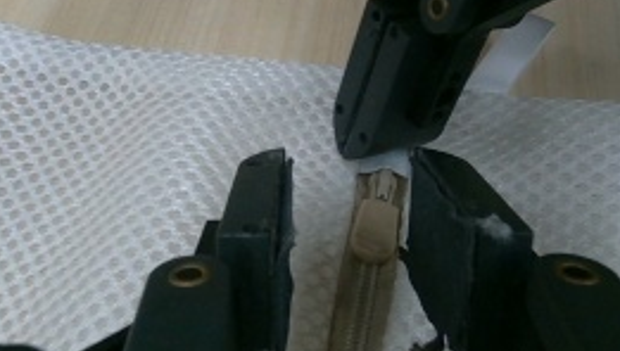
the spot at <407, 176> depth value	13.3 cm.
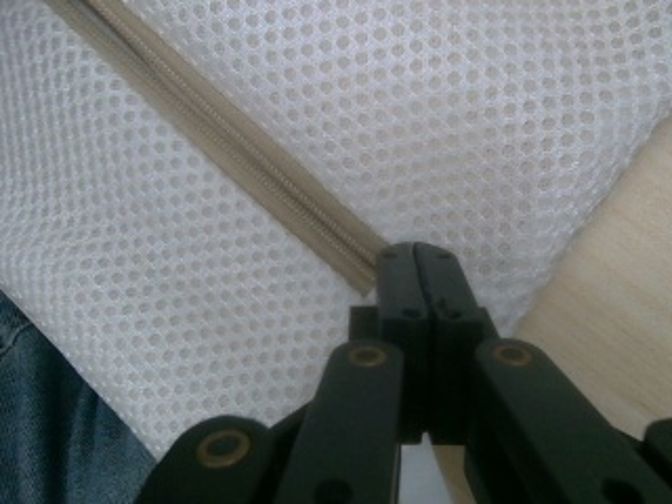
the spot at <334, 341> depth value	9.9 cm.
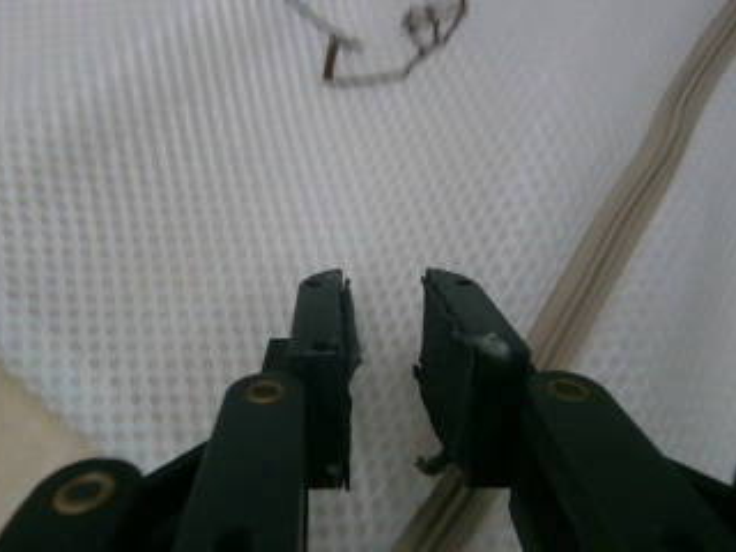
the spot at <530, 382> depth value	6.9 cm.
